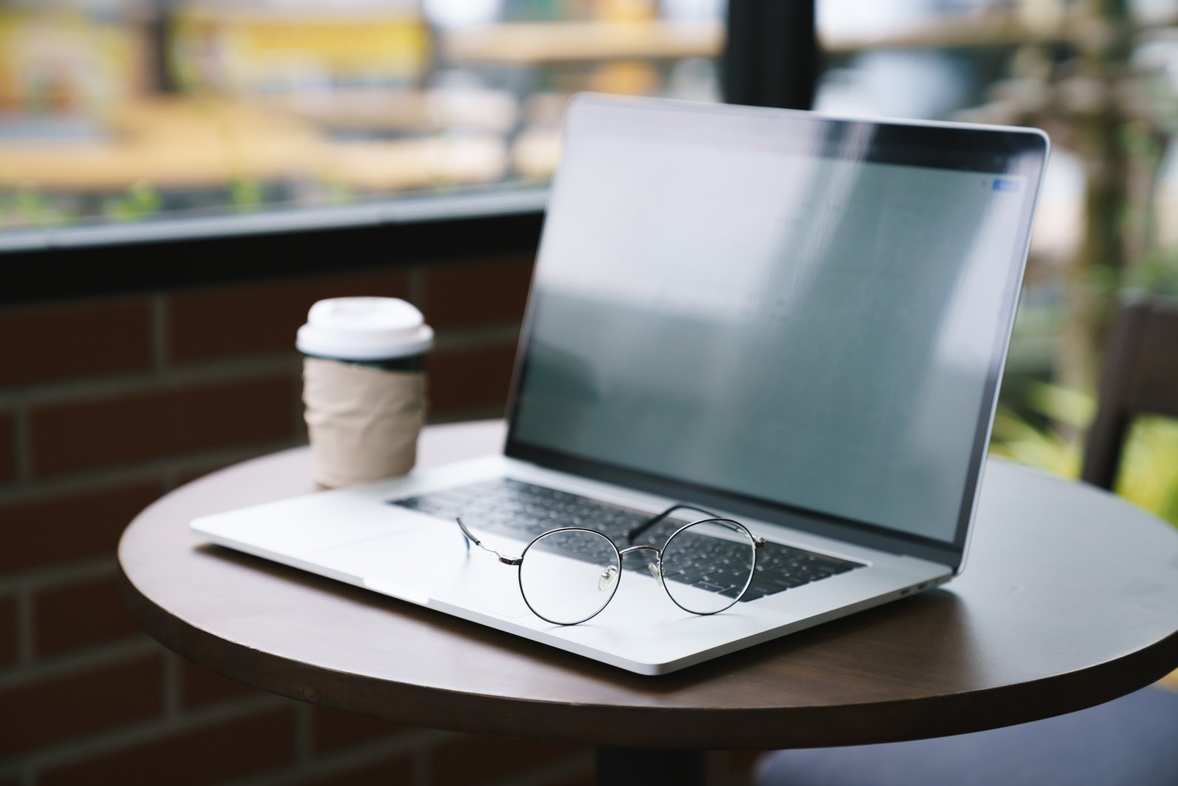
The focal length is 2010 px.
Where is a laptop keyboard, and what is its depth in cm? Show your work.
Position in the image: (615, 524)
Opposite edges: (389, 502), (859, 566)
Apparent span = √((859 - 389)² + (566 - 502)²) = 474 px
Actual span ≈ 28.1 cm
Depth = focal length × actual span / apparent span = 2010 × 28.1 / 474 = 119.2 cm
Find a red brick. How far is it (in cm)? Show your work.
Position in the image: (159, 424)
Opposite edges: (32, 443), (293, 403)
Apparent span = √((293 - 32)² + (443 - 403)²) = 264 px
Actual span ≈ 20.9 cm
Depth = focal length × actual span / apparent span = 2010 × 20.9 / 264 = 159.1 cm
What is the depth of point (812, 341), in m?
1.19
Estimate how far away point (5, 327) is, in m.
1.49
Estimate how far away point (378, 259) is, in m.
1.71
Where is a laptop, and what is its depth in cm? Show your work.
Position in the image: (723, 377)
Opposite edges: (375, 590), (1046, 153)
Apparent span = √((1046 - 375)² + (590 - 153)²) = 801 px
Actual span ≈ 47.4 cm
Depth = focal length × actual span / apparent span = 2010 × 47.4 / 801 = 118.9 cm
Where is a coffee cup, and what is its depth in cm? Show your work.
Position in the image: (364, 387)
Opposite edges: (360, 483), (366, 297)
Apparent span = √((366 - 360)² + (483 - 297)²) = 186 px
Actual span ≈ 11.7 cm
Depth = focal length × actual span / apparent span = 2010 × 11.7 / 186 = 126.4 cm
